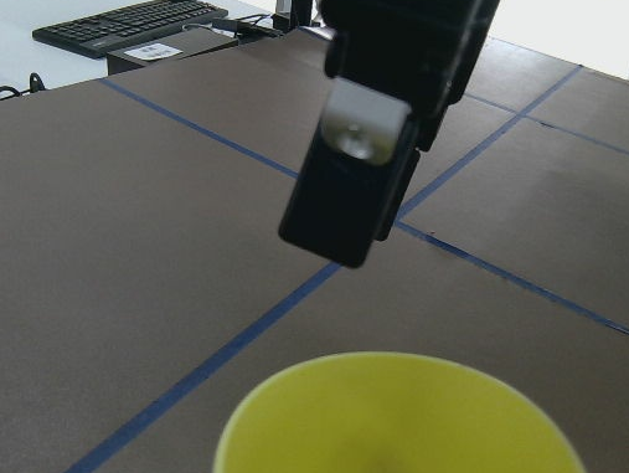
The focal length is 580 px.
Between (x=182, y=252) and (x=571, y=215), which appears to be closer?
(x=182, y=252)

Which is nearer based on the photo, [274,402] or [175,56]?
[274,402]

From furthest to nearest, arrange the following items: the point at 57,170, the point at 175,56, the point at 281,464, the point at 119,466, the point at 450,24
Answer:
the point at 175,56 → the point at 57,170 → the point at 119,466 → the point at 281,464 → the point at 450,24

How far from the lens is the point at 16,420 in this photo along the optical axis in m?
0.31

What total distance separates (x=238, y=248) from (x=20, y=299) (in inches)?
6.10

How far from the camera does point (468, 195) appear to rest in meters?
0.59

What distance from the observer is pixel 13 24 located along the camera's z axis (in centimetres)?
106.0

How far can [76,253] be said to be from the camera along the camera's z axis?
0.42 metres

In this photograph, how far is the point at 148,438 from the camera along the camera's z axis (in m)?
0.31

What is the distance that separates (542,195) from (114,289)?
0.45 meters

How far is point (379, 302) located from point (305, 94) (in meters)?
0.40

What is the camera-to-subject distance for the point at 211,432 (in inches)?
12.45

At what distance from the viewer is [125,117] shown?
0.61 m

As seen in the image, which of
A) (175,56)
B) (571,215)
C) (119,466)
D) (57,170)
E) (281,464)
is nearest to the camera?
(281,464)

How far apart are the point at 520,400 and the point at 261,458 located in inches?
2.75

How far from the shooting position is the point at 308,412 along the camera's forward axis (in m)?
0.16

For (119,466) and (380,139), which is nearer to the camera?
(380,139)

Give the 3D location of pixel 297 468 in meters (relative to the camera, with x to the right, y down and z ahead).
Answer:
(-0.005, 0.063, 0.155)

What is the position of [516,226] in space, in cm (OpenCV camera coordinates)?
(19.6, -1.0, 55.2)

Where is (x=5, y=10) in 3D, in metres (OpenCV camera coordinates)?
(-0.587, -0.430, 1.120)

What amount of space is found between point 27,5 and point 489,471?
1288 mm

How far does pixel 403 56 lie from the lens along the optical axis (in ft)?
0.44
